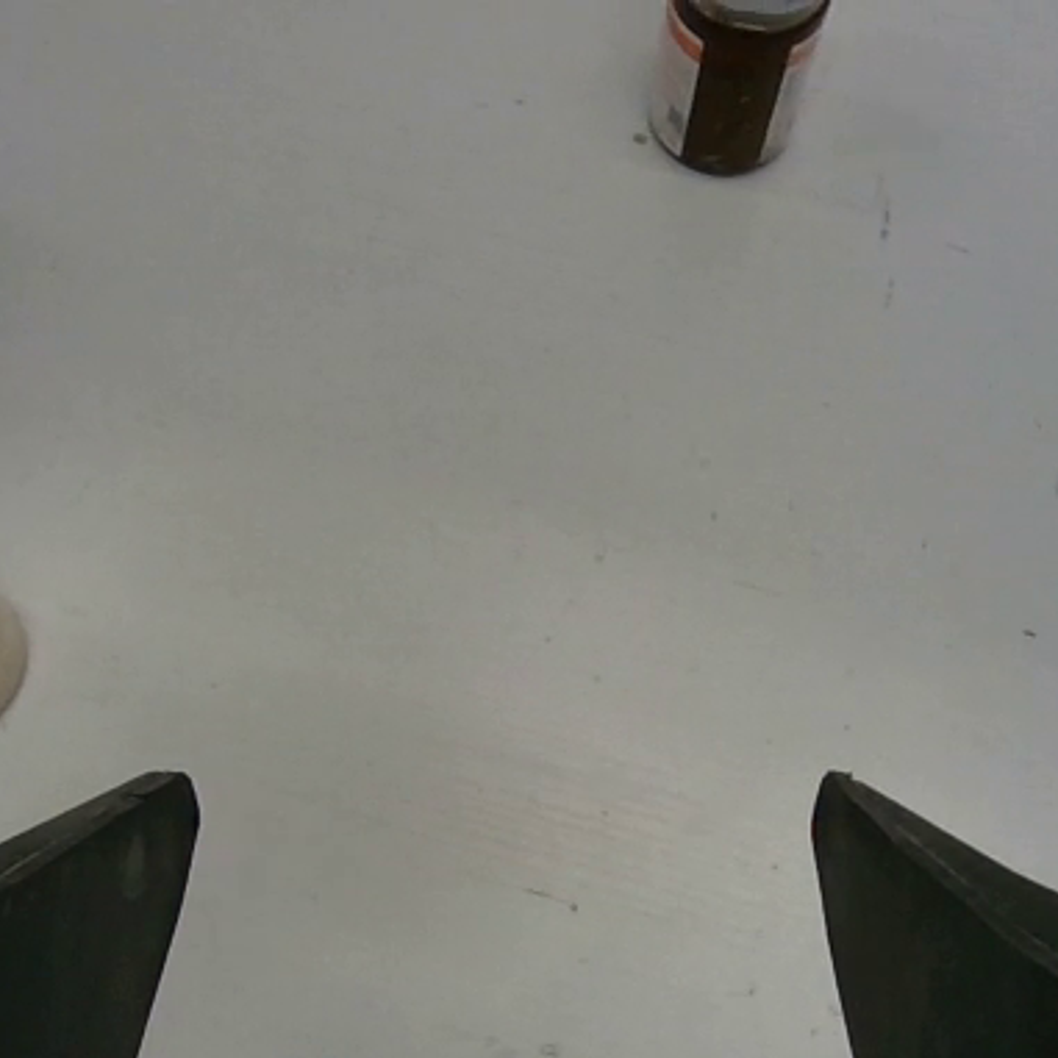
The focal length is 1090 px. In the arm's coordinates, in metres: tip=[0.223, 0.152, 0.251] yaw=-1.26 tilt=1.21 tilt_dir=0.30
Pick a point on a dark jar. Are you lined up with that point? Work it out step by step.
Dark jar: pixel (731, 68)
Going straight down, the gripper lands at: (522, 949)
Offset right in the picture ≈ 0.077 m
Offset up in the picture ≈ 0.321 m
Picture right, in the arm's axes = (cos(yaw), sin(yaw)) = (cos(-1.26), sin(-1.26)) = (0.306, -0.952)
Picture up, in the arm's axes = (-sin(yaw), cos(yaw)) = (0.952, 0.306)
Move = offset right * picture right + offset up * picture up = 0.077 * (0.306, -0.952) + 0.321 * (0.952, 0.306) = (0.329, 0.025) m
Goal = tip + move = (0.223, 0.152) + (0.329, 0.025) = (0.552, 0.177) m
Length of the move = sqrt(0.329^2 + 0.025^2) = 0.330 m
Lined up (within 0.02 m)? 0.330 >= 0.02, so no
